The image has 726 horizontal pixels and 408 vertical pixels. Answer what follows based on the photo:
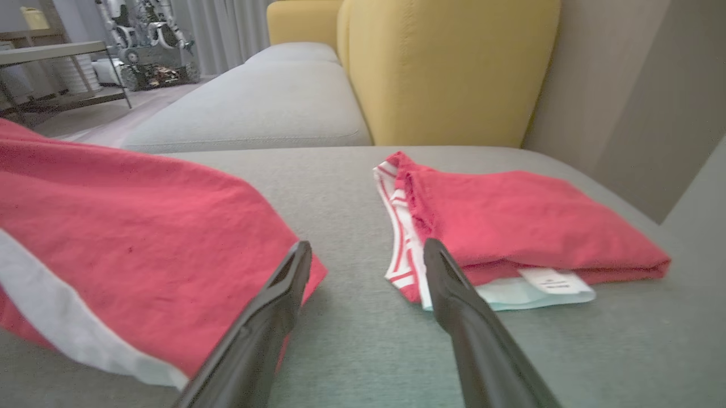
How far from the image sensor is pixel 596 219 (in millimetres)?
235

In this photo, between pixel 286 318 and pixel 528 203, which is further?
pixel 528 203

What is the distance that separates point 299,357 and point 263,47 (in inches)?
151.49

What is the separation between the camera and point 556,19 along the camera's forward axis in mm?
459

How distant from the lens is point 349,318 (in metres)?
0.188

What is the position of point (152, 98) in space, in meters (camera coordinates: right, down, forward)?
(-1.791, -1.092, 2.315)

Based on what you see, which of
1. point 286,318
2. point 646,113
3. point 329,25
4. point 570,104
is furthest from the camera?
point 329,25

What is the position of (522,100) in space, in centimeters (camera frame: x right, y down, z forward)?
(30.6, -24.5, 53.3)

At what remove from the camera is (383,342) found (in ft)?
0.579

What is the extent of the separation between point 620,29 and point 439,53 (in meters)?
0.265

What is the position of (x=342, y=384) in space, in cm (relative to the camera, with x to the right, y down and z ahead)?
(-1.2, 9.0, 15.9)

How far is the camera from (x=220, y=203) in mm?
176

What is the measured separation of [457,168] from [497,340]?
13.40 inches

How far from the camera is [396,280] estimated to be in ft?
0.675

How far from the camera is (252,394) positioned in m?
0.061

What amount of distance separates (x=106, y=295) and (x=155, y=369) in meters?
0.045

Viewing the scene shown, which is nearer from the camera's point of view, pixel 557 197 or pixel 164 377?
pixel 164 377

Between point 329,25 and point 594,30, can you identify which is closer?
point 594,30

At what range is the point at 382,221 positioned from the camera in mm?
265

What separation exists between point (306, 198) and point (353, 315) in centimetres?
14.5

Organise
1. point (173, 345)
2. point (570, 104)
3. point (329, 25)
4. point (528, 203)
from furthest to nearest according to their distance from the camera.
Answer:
point (329, 25), point (570, 104), point (528, 203), point (173, 345)

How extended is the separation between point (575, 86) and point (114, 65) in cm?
367.4

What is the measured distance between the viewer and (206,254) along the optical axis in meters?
0.160
